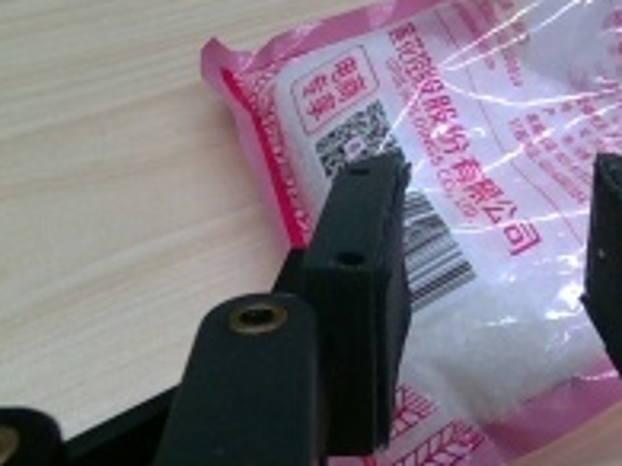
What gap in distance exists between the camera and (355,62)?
0.636 feet

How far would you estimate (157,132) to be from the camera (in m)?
0.236

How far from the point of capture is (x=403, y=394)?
15.0 cm

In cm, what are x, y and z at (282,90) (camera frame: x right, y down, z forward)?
(-0.7, -4.1, 20.6)

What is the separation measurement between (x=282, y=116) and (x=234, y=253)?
4.1cm

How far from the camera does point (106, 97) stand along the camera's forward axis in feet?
0.817

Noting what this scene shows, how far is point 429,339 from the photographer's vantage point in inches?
5.92

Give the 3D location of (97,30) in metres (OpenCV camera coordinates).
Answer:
(-0.076, -0.075, 0.273)

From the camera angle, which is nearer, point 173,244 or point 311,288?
point 311,288

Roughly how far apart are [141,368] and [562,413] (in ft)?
0.340

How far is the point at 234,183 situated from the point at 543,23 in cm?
10.3

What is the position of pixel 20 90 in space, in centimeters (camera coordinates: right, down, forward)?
(-9.5, -4.8, 25.5)

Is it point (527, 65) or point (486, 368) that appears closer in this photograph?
point (486, 368)

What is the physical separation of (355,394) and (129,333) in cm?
11.9

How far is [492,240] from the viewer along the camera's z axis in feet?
0.502

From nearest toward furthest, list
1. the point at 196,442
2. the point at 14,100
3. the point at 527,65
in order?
the point at 196,442 → the point at 527,65 → the point at 14,100

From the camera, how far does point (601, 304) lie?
0.100 m

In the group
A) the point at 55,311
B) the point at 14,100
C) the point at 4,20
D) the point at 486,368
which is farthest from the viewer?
the point at 4,20

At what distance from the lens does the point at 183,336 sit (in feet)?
0.619

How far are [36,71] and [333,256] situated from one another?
210 millimetres

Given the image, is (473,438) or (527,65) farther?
(527,65)

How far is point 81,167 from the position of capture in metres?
0.230

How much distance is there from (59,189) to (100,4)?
94 millimetres
